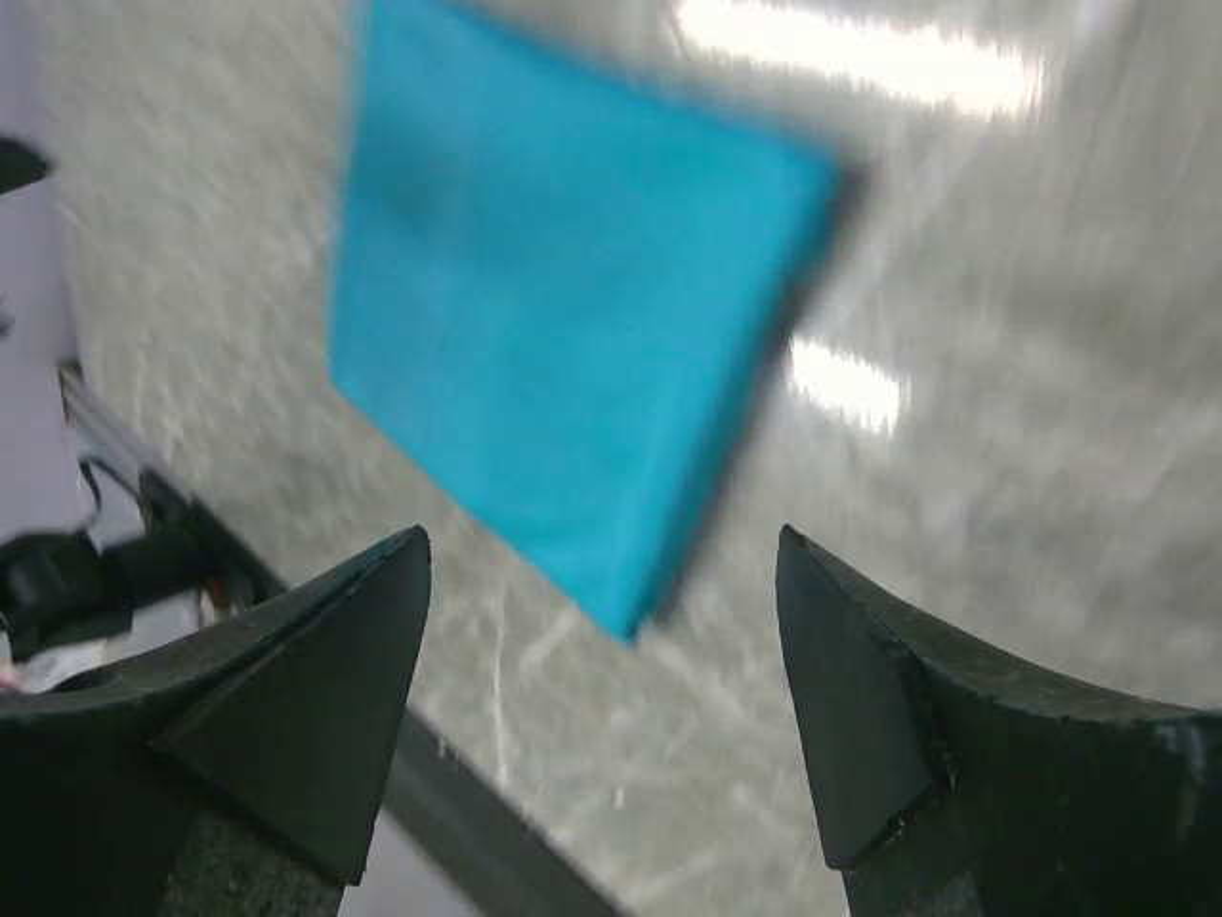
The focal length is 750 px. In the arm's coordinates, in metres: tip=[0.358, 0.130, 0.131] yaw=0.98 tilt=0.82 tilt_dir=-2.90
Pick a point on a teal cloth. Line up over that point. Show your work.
Teal cloth: pixel (569, 247)
Going straight down, the gripper lands at: (859, 403)
Gap right in the image: about -0.104 m
Gap up in the image: about 0.044 m
Image right, in the arm's axes = (cos(yaw), sin(yaw)) = (cos(0.98), sin(0.98)) = (0.557, 0.830)
Image up, in the arm's axes = (-sin(yaw), cos(yaw)) = (-0.830, 0.557)
Move = gap right * image right + gap up * image up = -0.104 * (0.557, 0.830) + 0.044 * (-0.830, 0.557) = (-0.094, -0.062) m
Target = tip + move = (0.358, 0.130) + (-0.094, -0.062) = (0.264, 0.068) m
Distance to move = sqrt((-0.094)^2 + (-0.062)^2) = 0.113 m
Lined up before the move (within 0.02 m)? 0.113 >= 0.02, so no
